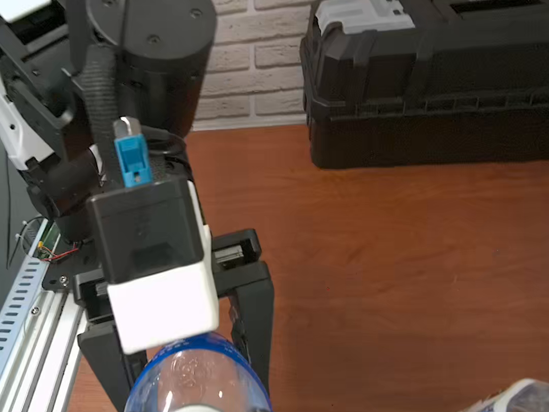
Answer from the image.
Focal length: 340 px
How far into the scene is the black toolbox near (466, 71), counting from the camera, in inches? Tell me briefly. Seen from the camera, the black toolbox near (466, 71) lies at a depth of 19.8 inches.
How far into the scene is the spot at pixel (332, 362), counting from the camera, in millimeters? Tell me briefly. The spot at pixel (332, 362) has a depth from the camera of 401 millimeters.
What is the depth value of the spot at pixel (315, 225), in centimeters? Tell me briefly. The spot at pixel (315, 225) appears at a camera distance of 52.8 centimeters.
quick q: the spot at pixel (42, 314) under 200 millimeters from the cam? no
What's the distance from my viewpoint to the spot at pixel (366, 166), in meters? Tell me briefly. The z-distance from the camera to the spot at pixel (366, 166) is 0.600 meters.
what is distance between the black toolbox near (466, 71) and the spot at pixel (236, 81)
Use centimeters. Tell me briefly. distance from the black toolbox near (466, 71) to the spot at pixel (236, 81) is roughly 36.0 centimeters
